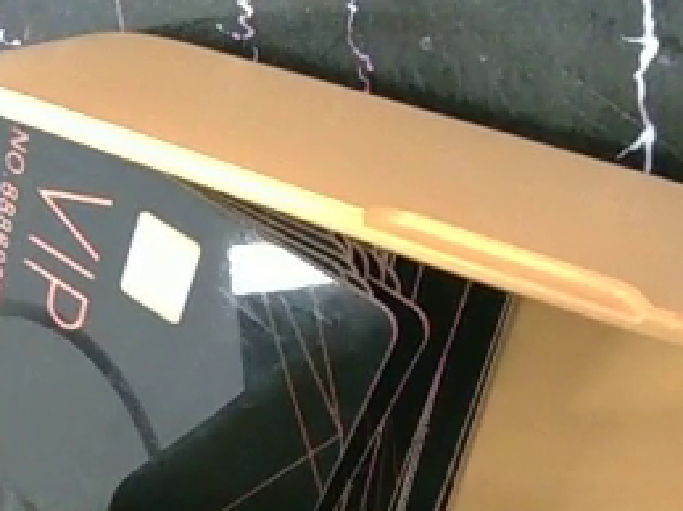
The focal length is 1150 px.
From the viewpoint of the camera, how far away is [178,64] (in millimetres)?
137

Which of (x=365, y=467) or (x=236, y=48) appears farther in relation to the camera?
(x=236, y=48)

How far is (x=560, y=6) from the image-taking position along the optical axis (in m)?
0.134

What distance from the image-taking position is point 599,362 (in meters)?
0.141

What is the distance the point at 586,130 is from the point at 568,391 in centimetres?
3.2

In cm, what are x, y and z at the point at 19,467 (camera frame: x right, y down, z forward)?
(-4.3, 2.8, 14.7)

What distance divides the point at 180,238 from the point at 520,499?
6.0 centimetres

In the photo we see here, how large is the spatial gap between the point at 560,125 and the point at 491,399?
1.41 inches

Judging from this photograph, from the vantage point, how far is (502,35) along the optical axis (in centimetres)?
13.7

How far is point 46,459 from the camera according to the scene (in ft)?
0.472

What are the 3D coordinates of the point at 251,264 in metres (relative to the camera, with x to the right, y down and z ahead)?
(-0.010, 0.001, 0.123)

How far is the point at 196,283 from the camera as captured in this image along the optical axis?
4.96 inches

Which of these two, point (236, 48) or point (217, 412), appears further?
point (236, 48)

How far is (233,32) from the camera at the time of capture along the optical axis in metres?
0.153

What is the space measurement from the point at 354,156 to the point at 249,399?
3.1 cm

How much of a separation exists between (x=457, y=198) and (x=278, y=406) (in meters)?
0.034

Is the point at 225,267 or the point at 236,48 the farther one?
the point at 236,48

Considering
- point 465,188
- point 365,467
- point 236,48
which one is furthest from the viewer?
point 236,48

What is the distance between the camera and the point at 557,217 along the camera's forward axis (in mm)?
109

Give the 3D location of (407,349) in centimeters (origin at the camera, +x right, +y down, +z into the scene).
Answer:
(0.7, 1.0, 12.6)

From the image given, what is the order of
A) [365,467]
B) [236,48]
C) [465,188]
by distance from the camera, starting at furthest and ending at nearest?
[236,48], [365,467], [465,188]

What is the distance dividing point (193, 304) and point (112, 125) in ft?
0.077

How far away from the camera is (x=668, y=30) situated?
0.129 meters
